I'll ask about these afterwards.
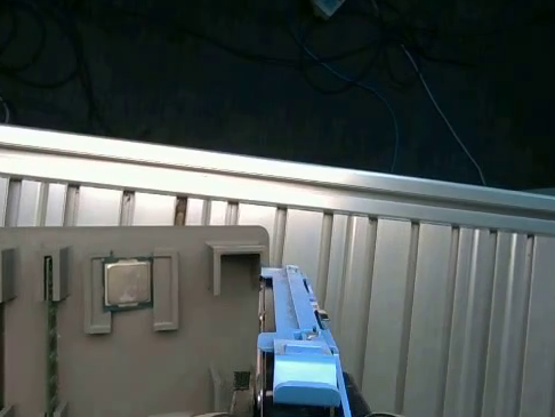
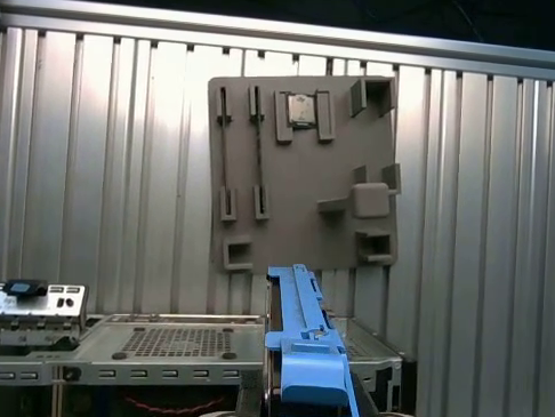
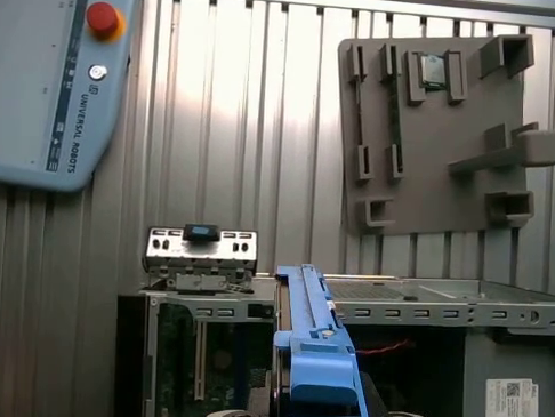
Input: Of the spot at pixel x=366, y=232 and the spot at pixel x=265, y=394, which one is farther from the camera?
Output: The spot at pixel x=366, y=232
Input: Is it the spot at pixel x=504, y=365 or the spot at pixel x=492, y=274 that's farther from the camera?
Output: The spot at pixel x=492, y=274
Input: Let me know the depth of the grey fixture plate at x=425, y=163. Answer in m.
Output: Approx. 0.501 meters
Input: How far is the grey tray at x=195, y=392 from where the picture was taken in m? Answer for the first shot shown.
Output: Approx. 0.338 meters
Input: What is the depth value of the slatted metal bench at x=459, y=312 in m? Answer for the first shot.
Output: Approx. 0.399 meters
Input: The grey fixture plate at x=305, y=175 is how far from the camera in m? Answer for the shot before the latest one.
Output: Approx. 0.506 meters
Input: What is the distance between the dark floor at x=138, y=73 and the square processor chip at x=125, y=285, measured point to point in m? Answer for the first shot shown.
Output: Approx. 0.948 meters
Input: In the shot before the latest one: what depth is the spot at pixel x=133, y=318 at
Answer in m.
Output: Approx. 0.460 meters
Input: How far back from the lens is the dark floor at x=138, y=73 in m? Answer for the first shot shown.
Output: Approx. 1.148 meters
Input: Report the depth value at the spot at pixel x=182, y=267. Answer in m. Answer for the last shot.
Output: Approx. 0.360 meters
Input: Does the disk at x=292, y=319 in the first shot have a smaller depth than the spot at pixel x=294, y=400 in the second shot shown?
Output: Nope
